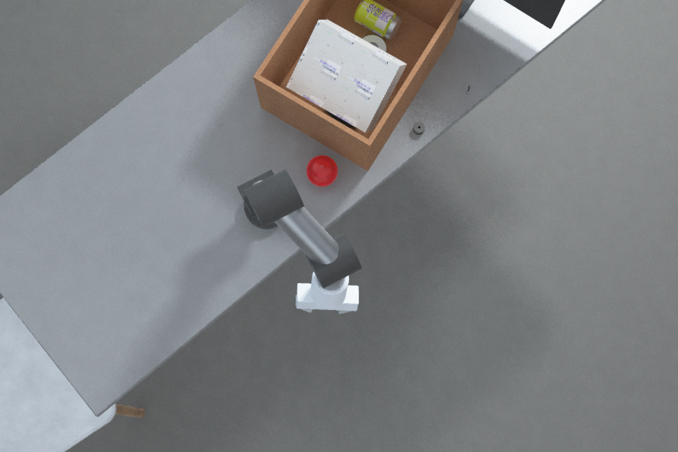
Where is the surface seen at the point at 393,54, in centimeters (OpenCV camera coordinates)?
(13.0, -41.5, 260.8)

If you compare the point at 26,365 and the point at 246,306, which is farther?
the point at 246,306

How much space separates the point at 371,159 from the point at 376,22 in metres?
0.34

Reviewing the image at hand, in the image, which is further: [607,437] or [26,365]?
[607,437]

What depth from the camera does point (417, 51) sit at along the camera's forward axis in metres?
2.61

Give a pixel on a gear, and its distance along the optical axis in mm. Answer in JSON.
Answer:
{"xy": [419, 128], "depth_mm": 2552}

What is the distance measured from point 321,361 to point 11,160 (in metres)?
1.19

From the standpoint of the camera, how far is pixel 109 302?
249.5 cm

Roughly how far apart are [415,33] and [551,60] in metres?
1.04

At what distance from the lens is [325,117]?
235.1cm

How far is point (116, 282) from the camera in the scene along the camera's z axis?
2.50 m

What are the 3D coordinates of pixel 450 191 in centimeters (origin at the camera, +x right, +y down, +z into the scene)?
(35.4, -11.1, 344.1)

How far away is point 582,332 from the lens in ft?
10.99

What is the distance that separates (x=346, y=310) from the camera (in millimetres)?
2259

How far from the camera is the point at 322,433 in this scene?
10.802ft

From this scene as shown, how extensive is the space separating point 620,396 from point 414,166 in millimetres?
955

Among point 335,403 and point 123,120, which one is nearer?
point 123,120

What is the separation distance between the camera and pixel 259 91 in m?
2.45

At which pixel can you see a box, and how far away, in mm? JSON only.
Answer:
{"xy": [346, 75], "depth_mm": 2387}
